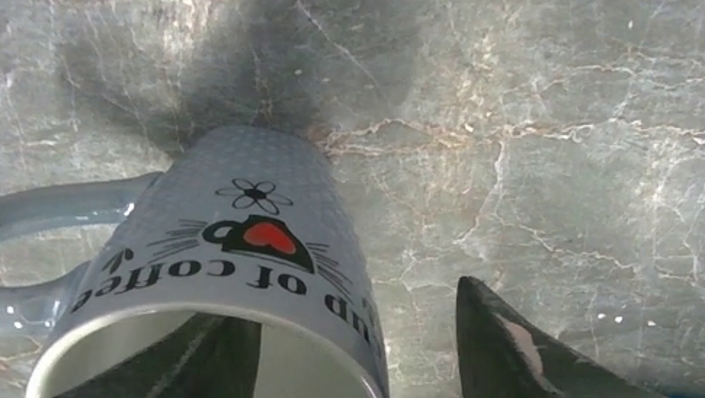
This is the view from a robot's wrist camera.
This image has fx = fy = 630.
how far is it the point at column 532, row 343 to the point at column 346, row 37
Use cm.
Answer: 10
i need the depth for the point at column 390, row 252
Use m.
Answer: 0.21
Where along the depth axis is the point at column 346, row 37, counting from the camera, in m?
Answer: 0.17
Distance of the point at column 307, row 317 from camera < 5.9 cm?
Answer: no
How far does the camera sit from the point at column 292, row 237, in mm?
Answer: 123
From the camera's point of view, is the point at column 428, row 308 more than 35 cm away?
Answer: no
